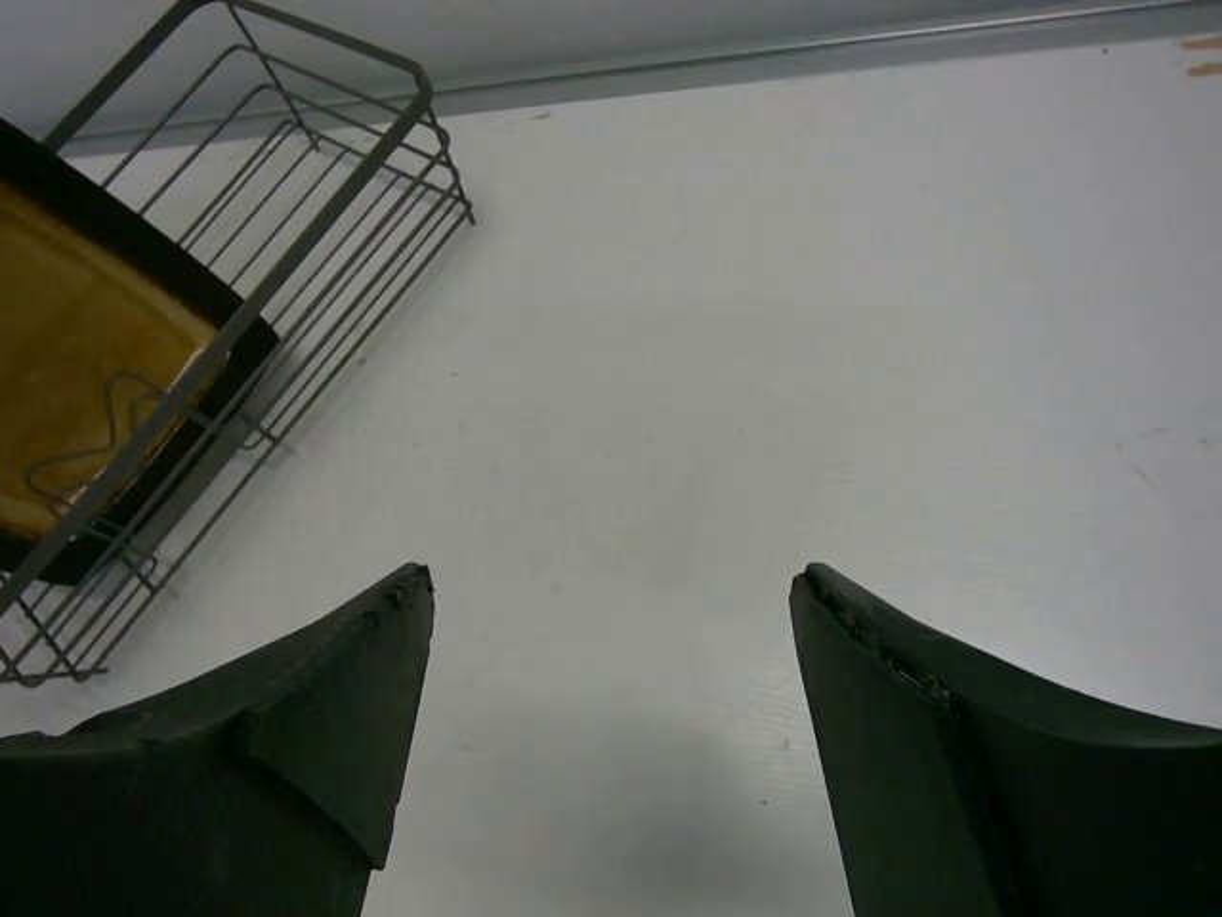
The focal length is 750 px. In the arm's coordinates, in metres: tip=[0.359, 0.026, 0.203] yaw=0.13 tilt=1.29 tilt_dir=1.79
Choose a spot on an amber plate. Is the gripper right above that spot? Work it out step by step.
Amber plate: at (77, 363)
Spot straight below the gripper: (747, 710)
Gap right in the image ≈ -0.329 m
Gap up in the image ≈ 0.176 m
Image right, in the arm's axes = (cos(yaw), sin(yaw)) = (cos(0.13), sin(0.13)) = (0.992, 0.130)
Image up, in the arm's axes = (-sin(yaw), cos(yaw)) = (-0.130, 0.992)
Move = gap right · image right + gap up · image up = -0.329 · (0.992, 0.130) + 0.176 · (-0.130, 0.992) = (-0.349, 0.132) m
New position = tip + move = (0.359, 0.026) + (-0.349, 0.132) = (0.010, 0.158) m
Length of the move = √((-0.349)² + 0.132²) = 0.373 m
Lined up (within 0.02 m)? 0.373 ≥ 0.02, so no
